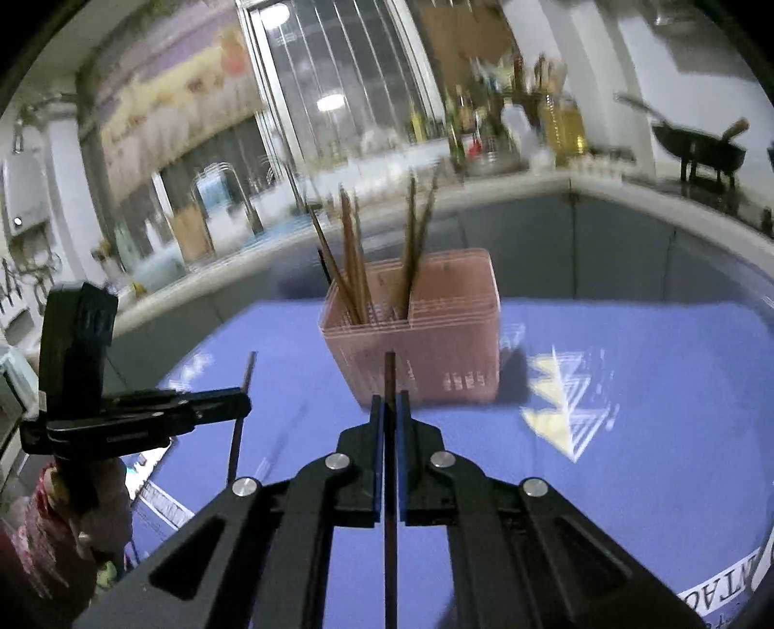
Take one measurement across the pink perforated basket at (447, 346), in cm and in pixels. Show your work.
Real span ≈ 15.8 cm
Edges: (321, 332), (499, 325)
Span in the image = √((499 - 321)² + (332 - 325)²) = 178 px
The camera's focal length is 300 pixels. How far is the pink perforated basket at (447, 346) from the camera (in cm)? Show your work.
Distance = focal length × real span / span in the image = 300 × 15.8 / 178 = 26.6 cm
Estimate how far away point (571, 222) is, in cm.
74.5
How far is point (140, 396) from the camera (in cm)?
16.4
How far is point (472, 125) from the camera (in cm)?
102.1
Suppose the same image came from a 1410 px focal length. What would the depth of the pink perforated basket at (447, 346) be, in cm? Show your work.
Distance = focal length × real span / span in the image = 1410 × 15.8 / 178 = 125.2 cm
